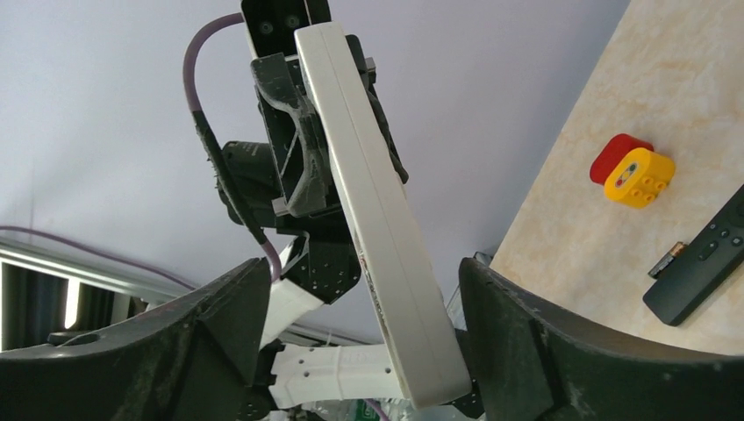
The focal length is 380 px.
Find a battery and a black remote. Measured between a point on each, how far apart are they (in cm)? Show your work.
Battery: at (675, 250), depth ≈ 35.1 cm
Black remote: at (711, 256), depth ≈ 31.5 cm
Difference across the image ≈ 0.2 cm
Depth difference = 35.1 − 31.5 = 3.6 cm
Total distance = √(difference across the image² + depth difference²) = √(0.2² + 3.6²) = 3.6 cm
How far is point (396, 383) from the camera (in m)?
0.448
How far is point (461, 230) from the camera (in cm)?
74.2
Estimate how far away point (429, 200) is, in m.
0.717
